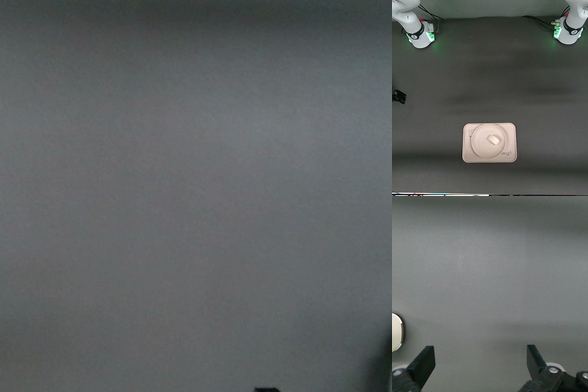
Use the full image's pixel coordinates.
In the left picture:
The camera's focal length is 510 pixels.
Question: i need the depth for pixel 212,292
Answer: 537 millimetres.

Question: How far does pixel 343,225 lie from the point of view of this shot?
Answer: 553 millimetres.

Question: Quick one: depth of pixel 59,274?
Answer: 507 millimetres.

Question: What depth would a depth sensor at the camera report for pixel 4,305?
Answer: 500 millimetres.

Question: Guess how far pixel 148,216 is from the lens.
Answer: 516 millimetres.

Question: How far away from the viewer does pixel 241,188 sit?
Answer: 530 millimetres.

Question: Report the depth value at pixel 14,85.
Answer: 480 millimetres.

